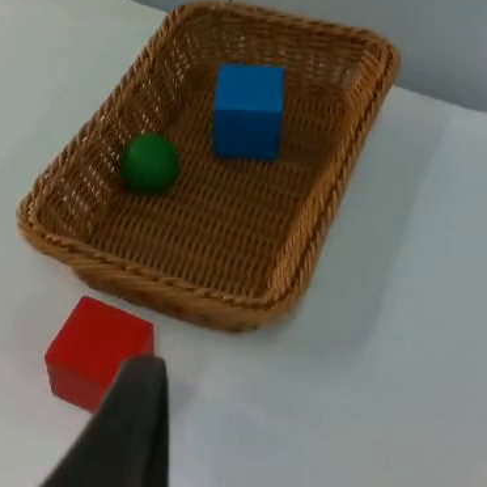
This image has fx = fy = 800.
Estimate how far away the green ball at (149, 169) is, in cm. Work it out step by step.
Physical span ≈ 4.5 cm
Endpoints: (149, 134), (149, 195)
Span in pixels = 195 - 134 = 61 px
Depth = focal length * physical span / span in pixels = 800 * 4.5 / 61 = 59.0 cm
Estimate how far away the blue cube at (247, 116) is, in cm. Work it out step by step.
Physical span ≈ 7.0 cm
Endpoints: (246, 158), (250, 65)
Span in pixels = sqrt((250 - 246)^2 + (158 - 65)^2) = 93 px
Depth = focal length * physical span / span in pixels = 800 * 7.0 / 93 = 60.2 cm
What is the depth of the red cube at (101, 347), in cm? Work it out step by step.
Physical span ≈ 6.7 cm
Endpoints: (66, 401), (125, 312)
Span in pixels = sqrt((125 - 66)^2 + (401 - 312)^2) = 107 px
Depth = focal length * physical span / span in pixels = 800 * 6.7 / 107 = 50.1 cm
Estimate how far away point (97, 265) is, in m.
0.48
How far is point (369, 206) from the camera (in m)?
0.61
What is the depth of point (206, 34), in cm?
67.8
